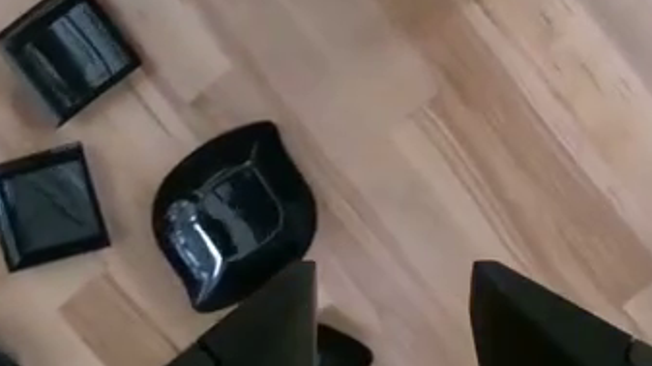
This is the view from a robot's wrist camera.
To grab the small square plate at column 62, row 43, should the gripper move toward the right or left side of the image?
left
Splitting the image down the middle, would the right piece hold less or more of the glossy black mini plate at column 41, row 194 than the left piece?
less
